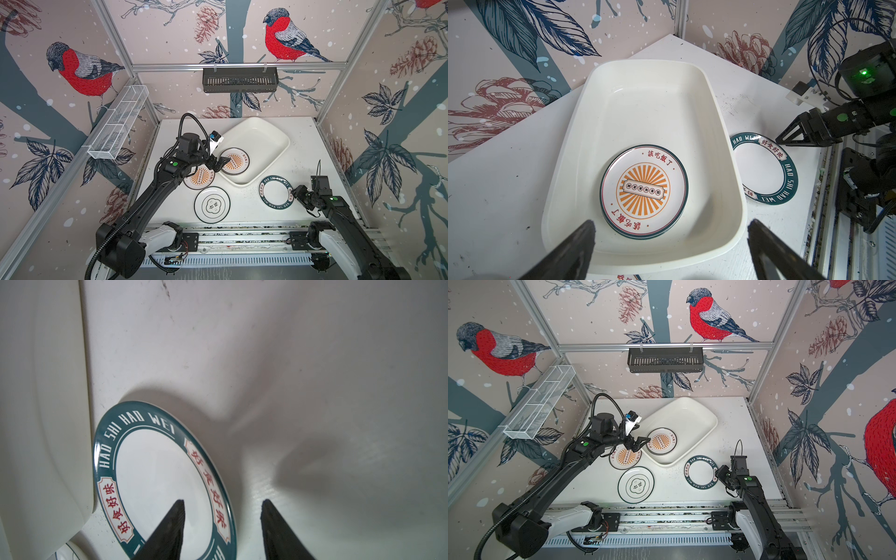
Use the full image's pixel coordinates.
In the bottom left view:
<question>right shift needed to reach the green-rimmed plate located at [154, 474]? (Y/N)</question>
<answer>N</answer>
<question>how much further does the gripper need to advance to be level with the green-rimmed plate located at [154, 474]
A rough figure will do.</question>
<answer>about 5 centimetres</answer>
